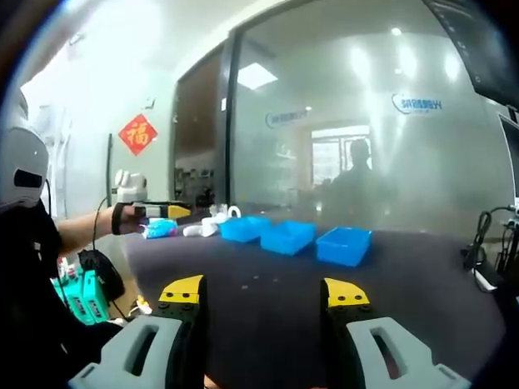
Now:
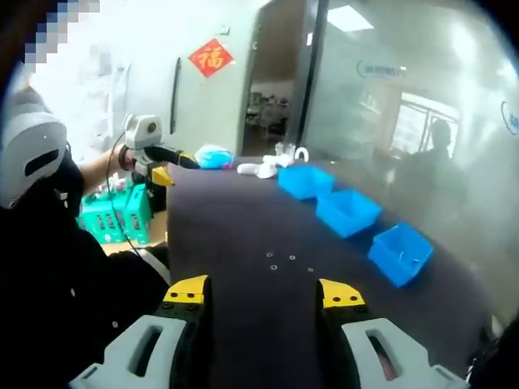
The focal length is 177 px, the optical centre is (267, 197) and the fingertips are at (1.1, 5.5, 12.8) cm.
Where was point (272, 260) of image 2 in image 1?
[241, 283]
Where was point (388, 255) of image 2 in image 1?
[334, 247]
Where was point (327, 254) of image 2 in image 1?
[283, 267]
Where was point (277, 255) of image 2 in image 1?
[243, 279]
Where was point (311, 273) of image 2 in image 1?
[277, 282]
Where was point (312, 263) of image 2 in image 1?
[274, 275]
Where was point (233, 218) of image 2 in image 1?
[195, 266]
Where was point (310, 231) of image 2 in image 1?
[262, 259]
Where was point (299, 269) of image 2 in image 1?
[266, 282]
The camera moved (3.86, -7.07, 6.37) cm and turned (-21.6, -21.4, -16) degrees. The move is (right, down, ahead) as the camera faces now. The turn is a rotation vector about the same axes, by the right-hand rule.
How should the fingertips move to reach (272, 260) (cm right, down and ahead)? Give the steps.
In image 1: (241, 283)
Lens distortion: too large to triangulate
Depth ≈ 29.1 cm
Right of the camera ≈ 0.8 cm
Down from the camera ≈ 10.9 cm
Offset = (right, down, depth) - fingertips = (0.8, 10.9, 29.1) - (1.1, 5.5, 12.8) = (-0.3, 5.4, 16.3) cm
Would the fingertips close on that exact spot? no
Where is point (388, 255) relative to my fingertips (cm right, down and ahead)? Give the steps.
In image 1: (334, 247)
Lens distortion: too large to triangulate
Depth ≈ 26.8 cm
Right of the camera ≈ 23.2 cm
Down from the camera ≈ 11.1 cm
Offset = (right, down, depth) - fingertips = (23.2, 11.1, 26.8) - (1.1, 5.5, 12.8) = (22.1, 5.6, 14.0) cm
Would the fingertips close on that exact spot? no
